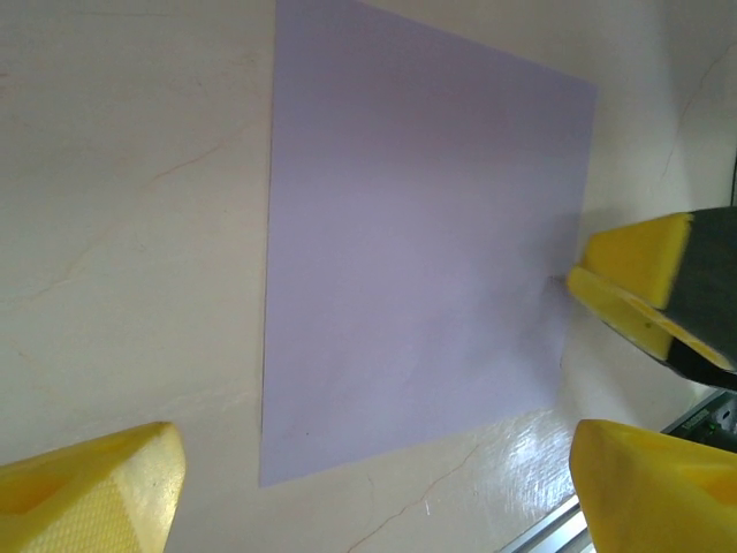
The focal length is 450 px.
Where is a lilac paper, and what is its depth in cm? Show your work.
Position in the image: (431, 150)
Edges: (421, 440), (436, 30)
Size in the image = √((436 − 421)² + (440 − 30)²) = 410 px
Actual size ≈ 19.5 cm
Depth = focal length × actual size / size in the image = 450 × 19.5 / 410 = 21.4 cm
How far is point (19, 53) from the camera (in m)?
0.123
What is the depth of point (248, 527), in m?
0.188
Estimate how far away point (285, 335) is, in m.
0.182
